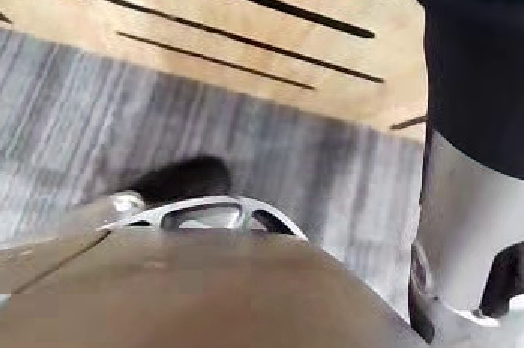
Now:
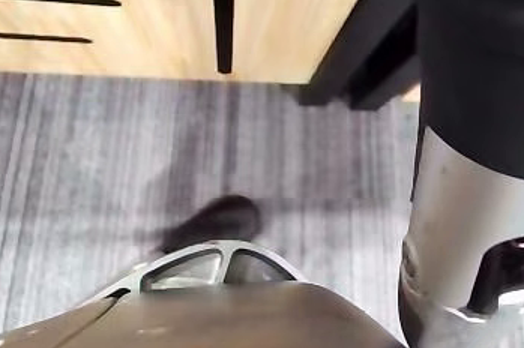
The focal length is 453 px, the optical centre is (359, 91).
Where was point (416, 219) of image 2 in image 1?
on the gripper
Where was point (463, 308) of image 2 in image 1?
on the gripper
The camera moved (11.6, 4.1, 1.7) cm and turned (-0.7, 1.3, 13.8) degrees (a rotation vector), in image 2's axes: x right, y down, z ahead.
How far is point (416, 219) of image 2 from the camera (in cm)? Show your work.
Same point in image 1: it moves with the camera, so can't triangulate
Depth by eye: about 8.9 cm
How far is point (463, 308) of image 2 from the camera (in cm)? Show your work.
Same point in image 1: it moves with the camera, so can't triangulate
Depth by eye: about 8.8 cm
